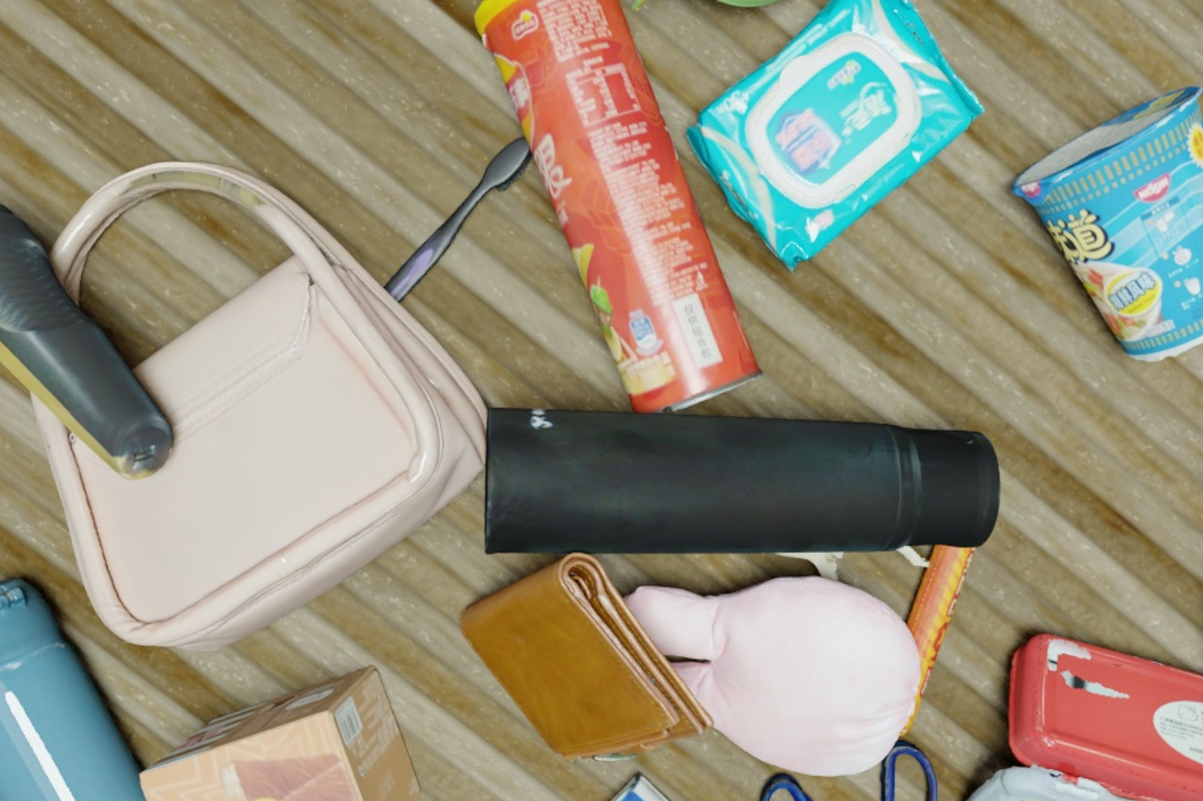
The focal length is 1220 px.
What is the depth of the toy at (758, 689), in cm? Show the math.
Edges: (649, 638), (915, 640)
Real size parallel to the image plane ≈ 13.7 cm
Size in pixels = √((915 − 649)² + (640 − 638)²) = 266 px
Distance from the camera = focal length × real size / size in pixels = 1220 × 13.7 / 266 = 62.8 cm
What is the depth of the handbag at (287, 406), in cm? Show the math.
Edges: (211, 163), (211, 650)
Real size parallel to the image plane ≈ 24.1 cm
Size in pixels = 650 − 163 = 487 px
Distance from the camera = focal length × real size / size in pixels = 1220 × 24.1 / 487 = 60.4 cm
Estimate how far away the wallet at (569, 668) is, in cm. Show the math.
Edges: (520, 579), (641, 751)
Real size parallel to the image plane ≈ 10.4 cm
Size in pixels = √((641 − 520)² + (751 − 579)²) = 210 px
Distance from the camera = focal length × real size / size in pixels = 1220 × 10.4 / 210 = 60.4 cm
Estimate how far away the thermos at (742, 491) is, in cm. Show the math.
Edges: (486, 481), (998, 481)
Real size parallel to the image plane ≈ 25.0 cm
Size in pixels = 998 − 486 = 512 px
Distance from the camera = focal length × real size / size in pixels = 1220 × 25.0 / 512 = 59.6 cm
